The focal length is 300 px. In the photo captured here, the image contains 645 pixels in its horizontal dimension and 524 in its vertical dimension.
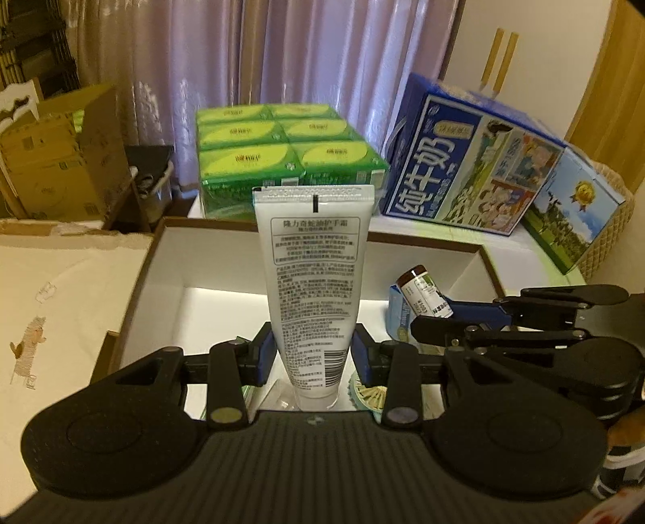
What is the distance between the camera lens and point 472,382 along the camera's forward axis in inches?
2.66

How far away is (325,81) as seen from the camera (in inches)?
46.80

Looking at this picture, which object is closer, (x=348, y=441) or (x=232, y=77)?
(x=348, y=441)

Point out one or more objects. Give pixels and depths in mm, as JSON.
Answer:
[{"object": "white hand-cream tube", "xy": [312, 282], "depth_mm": 110}, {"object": "white-lined open box", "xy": [169, 258], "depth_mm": 285}]

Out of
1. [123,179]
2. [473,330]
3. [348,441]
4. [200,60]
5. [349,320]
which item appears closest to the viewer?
[348,441]

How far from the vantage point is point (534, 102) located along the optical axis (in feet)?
1.906

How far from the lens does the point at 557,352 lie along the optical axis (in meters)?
0.096

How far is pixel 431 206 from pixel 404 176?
8.2cm

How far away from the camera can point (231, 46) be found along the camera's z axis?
1036 millimetres

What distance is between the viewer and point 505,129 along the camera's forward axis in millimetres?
348

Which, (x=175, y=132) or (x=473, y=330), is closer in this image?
(x=473, y=330)

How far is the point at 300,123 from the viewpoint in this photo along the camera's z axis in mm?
473

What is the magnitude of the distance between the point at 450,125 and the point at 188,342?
1.423ft

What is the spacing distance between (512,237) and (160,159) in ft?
4.743

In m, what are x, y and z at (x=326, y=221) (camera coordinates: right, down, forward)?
(0.004, -0.011, 0.095)

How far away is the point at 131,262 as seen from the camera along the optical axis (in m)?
0.685

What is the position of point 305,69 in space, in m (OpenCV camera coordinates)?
(-0.041, -0.839, 1.169)

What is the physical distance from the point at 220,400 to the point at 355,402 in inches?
9.69
